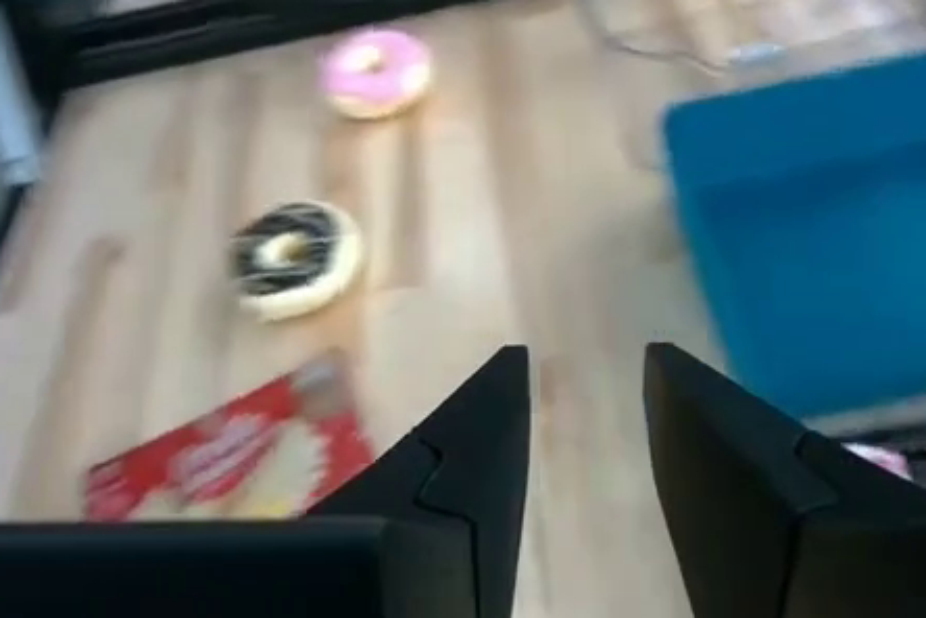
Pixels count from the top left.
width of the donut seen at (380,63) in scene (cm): 8.3
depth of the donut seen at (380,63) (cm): 52.2
